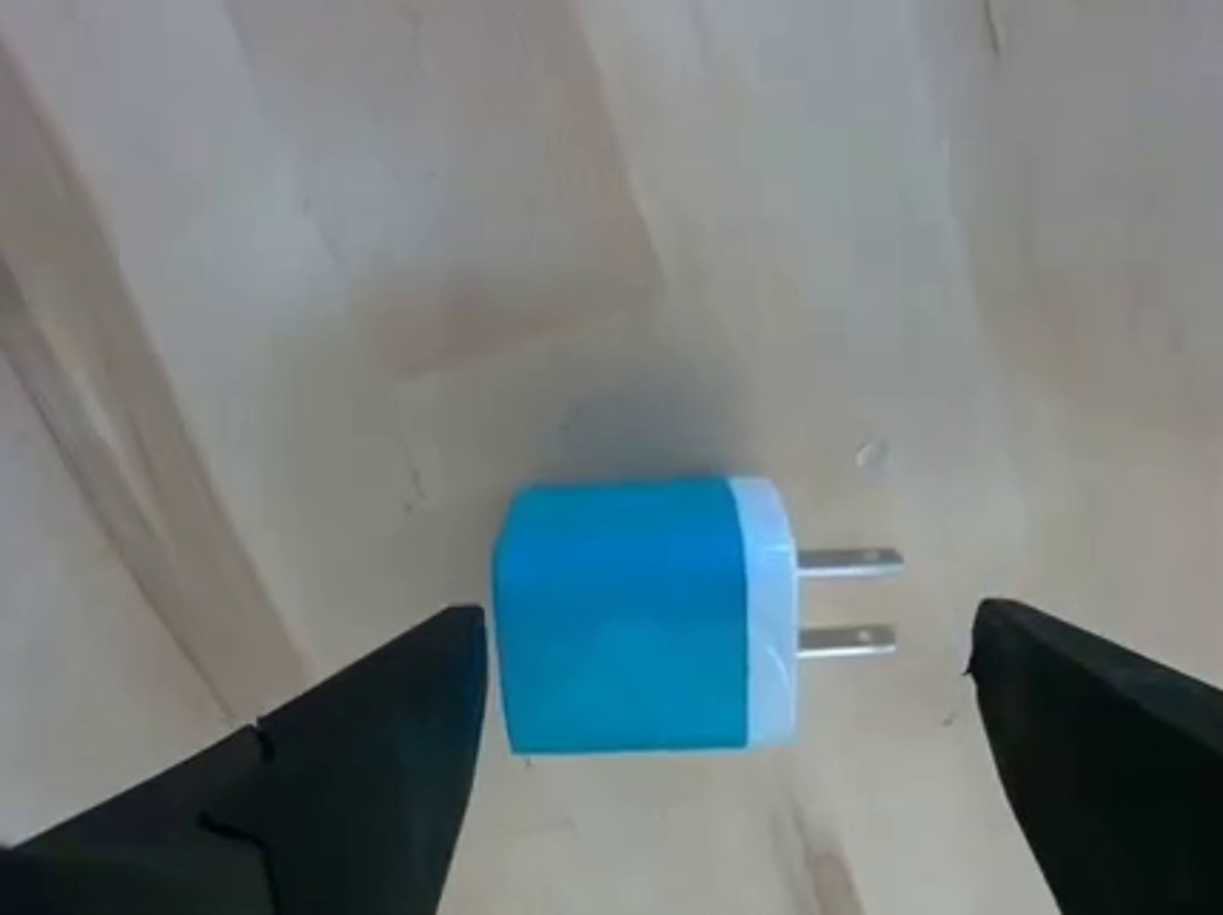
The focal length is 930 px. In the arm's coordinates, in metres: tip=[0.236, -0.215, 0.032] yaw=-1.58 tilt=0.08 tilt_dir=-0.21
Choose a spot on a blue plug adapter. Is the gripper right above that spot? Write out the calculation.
Blue plug adapter: pixel (640, 619)
Spot straight below the gripper: (748, 630)
Gap right in the picture ≈ -0.014 m
Gap up in the picture ≈ 0.001 m
Picture right, in the arm's axes = (cos(yaw), sin(yaw)) = (cos(-1.58), sin(-1.58)) = (-0.009, -1.000)
Picture up, in the arm's axes = (-sin(yaw), cos(yaw)) = (1.000, -0.009)
Move = gap right × picture right + gap up × picture up = -0.014 × (-0.009, -1.000) + 0.001 × (1.000, -0.009) = (0.001, 0.014) m
Goal = tip + move = (0.236, -0.215) + (0.001, 0.014) = (0.237, -0.201) m
Length of the move = √(0.001² + 0.014²) = 0.014 m
Lined up (within 0.02 m)? 0.014 < 0.02, so yes
